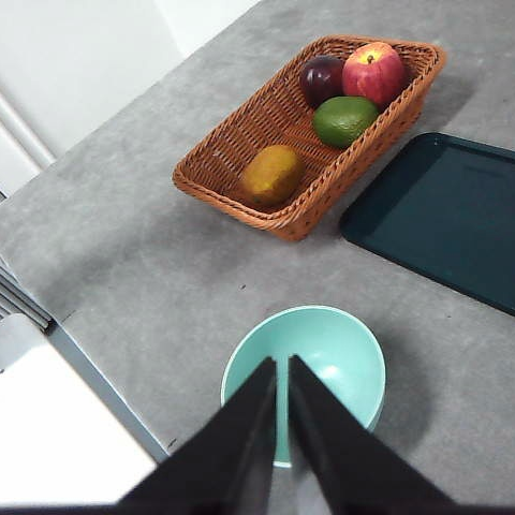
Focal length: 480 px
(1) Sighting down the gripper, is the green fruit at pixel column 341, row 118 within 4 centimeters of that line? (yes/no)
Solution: no
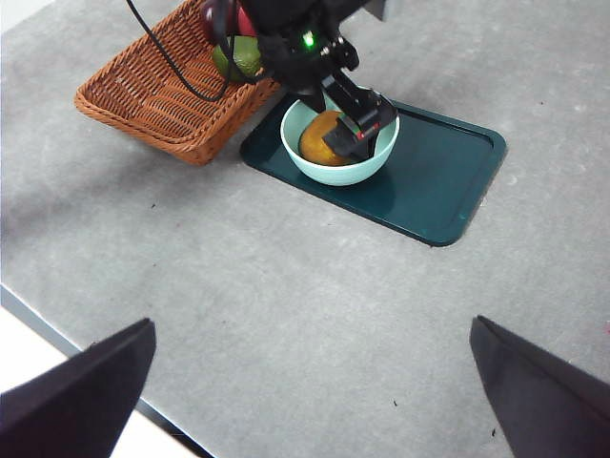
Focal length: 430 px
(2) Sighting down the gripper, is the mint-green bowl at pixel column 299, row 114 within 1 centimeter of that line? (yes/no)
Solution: no
